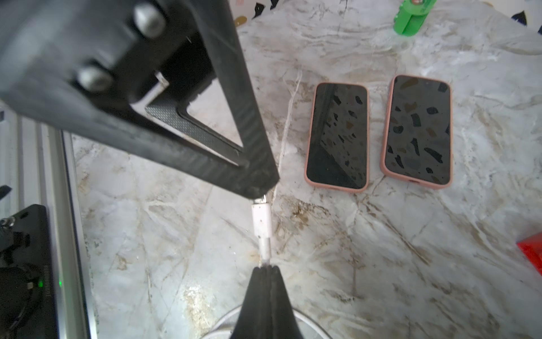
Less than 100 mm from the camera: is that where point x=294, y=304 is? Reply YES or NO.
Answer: NO
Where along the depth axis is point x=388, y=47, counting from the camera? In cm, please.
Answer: Around 30.9 cm.
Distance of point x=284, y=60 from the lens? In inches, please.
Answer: Depth: 12.5 in.
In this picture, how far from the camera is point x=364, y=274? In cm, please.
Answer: Its depth is about 19.6 cm.
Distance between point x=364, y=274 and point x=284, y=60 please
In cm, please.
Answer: Just about 30.4 cm.
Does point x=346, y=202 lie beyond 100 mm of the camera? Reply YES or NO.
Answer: YES
